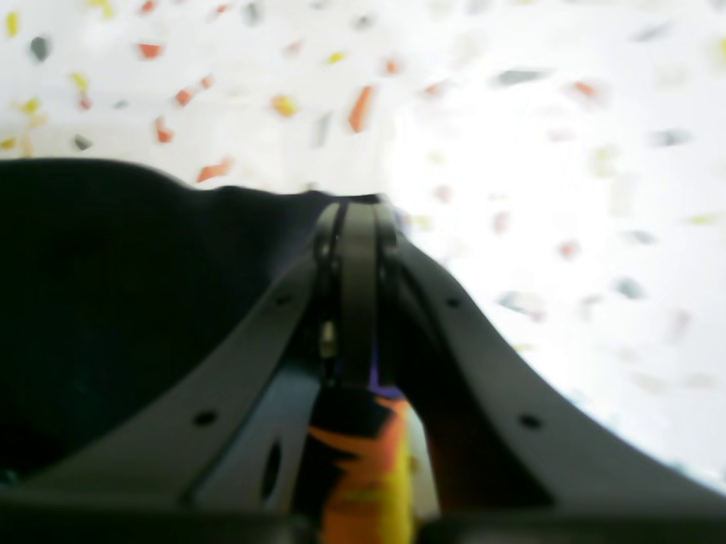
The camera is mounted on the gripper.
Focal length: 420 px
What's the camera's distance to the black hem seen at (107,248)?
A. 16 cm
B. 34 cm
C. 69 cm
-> A.
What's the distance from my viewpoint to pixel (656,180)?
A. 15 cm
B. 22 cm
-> A.
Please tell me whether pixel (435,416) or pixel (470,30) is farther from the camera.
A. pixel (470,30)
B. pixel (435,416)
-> A.
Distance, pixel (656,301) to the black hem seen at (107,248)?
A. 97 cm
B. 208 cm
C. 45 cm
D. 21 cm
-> D.
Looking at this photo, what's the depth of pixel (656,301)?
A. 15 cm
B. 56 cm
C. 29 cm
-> A.
